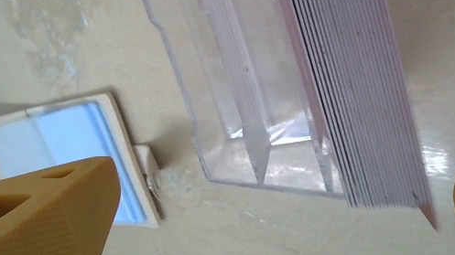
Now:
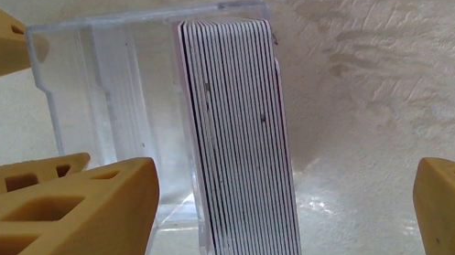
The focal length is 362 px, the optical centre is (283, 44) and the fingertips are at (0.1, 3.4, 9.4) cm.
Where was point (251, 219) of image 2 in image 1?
[361, 88]
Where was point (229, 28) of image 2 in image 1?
out of view
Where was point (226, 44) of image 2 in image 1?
out of view
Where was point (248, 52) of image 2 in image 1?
out of view
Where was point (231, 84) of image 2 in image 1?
out of view
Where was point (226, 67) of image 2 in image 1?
out of view
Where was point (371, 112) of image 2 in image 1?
out of view
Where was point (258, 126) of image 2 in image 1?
out of view
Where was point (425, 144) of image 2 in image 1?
out of view
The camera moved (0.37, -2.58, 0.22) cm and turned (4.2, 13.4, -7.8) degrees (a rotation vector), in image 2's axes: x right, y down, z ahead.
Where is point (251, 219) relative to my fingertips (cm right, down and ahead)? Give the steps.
In image 1: (361, 88)
Lens distortion: small
Without the rotation = (361, 88) rotated by (-4.2, -13.4, 7.8) degrees = (267, 118)
Parallax in y = 118 - 219 = -101 px
Pixels from centre = 118 - 44 = 74 px
Depth = (focal length * move down - pixels from centre * move ahead) / parallax = (362 * (-2.58) - 74 * 0.22) / (-101) = (-933.96 - 16.28) / (-101) = -950.24 / (-101) = 9.4 cm
Right of the camera = (x - centre x) * depth / focal length = (251 - 283) * 9.4 / 362 = -0.8 cm
Down from the camera = (y - centre y) * depth / focal length = (219 - 44) * 9.4 / 362 = 4.5 cm
Offset = (right, down, depth) - fingertips = (-0.8, 4.5, 9.4) - (0.1, 3.4, 9.4) = (-0.9, 1.1, 0.0) cm
Would closing now pinch that exact spot? maybe
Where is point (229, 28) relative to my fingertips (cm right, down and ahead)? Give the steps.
In image 1: out of view, so can't triangulate
Depth by eye ~ 8.6 cm
Right of the camera = (x - centre x) * depth / focal length = (229 - 283) * 8.6 / 362 = -1.3 cm
Down from the camera = (y - centre y) * depth / focal length = (28 - 44) * 8.6 / 362 = -0.4 cm
Offset = (right, down, depth) - fingertips = (-1.3, -0.4, 8.6) - (0.1, 3.4, 9.4) = (-1.4, -3.8, -0.8) cm
Would closing now pinch that exact spot? no
